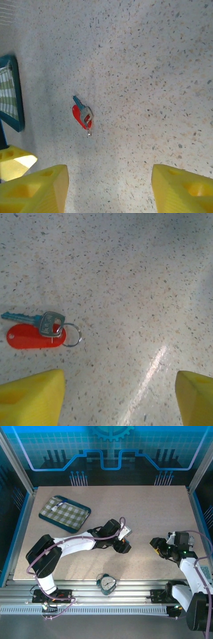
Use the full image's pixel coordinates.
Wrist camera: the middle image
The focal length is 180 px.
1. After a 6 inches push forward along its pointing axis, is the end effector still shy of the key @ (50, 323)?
No.
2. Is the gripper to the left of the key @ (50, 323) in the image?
No.
